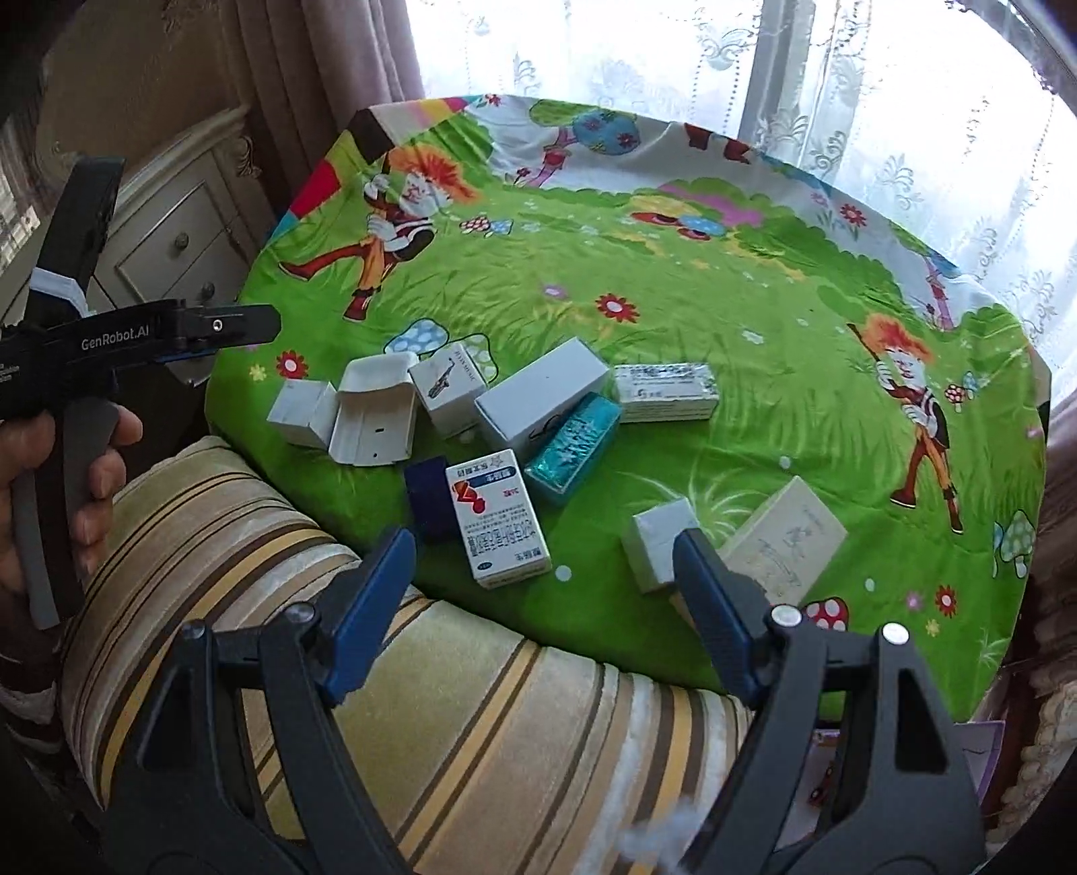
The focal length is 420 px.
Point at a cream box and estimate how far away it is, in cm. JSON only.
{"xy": [784, 538], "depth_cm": 19.1}
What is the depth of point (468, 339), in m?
0.330
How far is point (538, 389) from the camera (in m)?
0.254
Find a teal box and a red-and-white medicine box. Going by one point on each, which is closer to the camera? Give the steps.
Teal box: pixel (573, 447), depth ≈ 24.4 cm
Red-and-white medicine box: pixel (498, 518), depth ≈ 21.4 cm
Depths: 21.4 < 24.4
Closer to the camera: red-and-white medicine box
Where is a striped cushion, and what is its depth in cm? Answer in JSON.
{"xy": [470, 706], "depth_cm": 14.7}
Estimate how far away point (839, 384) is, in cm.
30.8
